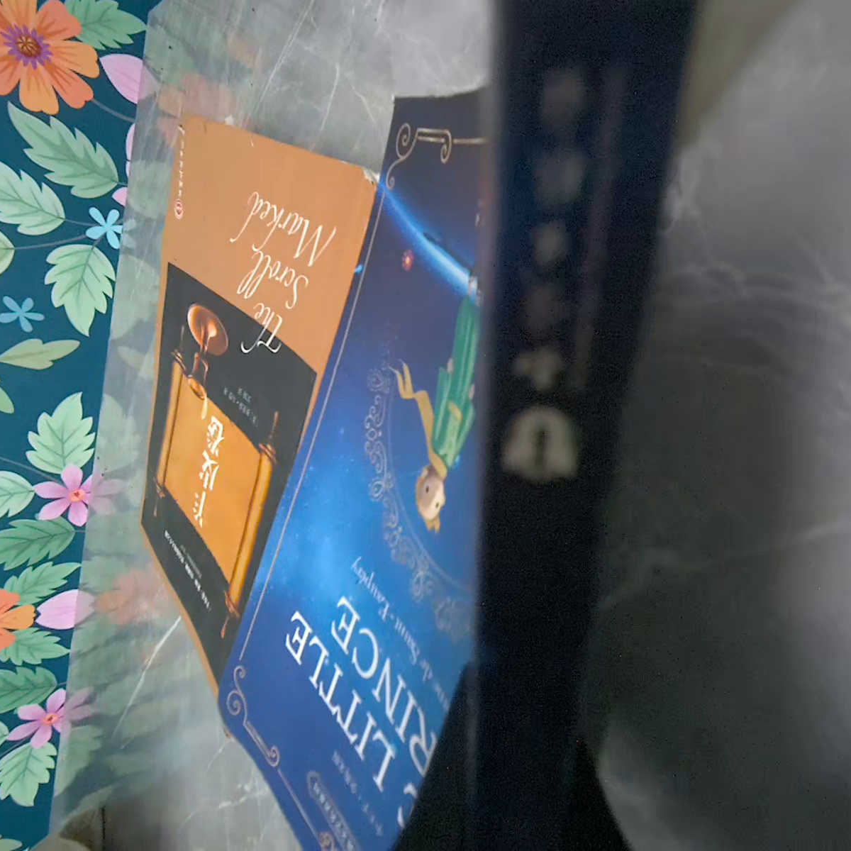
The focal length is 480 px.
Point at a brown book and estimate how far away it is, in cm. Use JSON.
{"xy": [269, 208], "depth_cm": 19.1}
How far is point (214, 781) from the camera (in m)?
0.228
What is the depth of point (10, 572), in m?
0.462
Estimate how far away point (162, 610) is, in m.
0.290
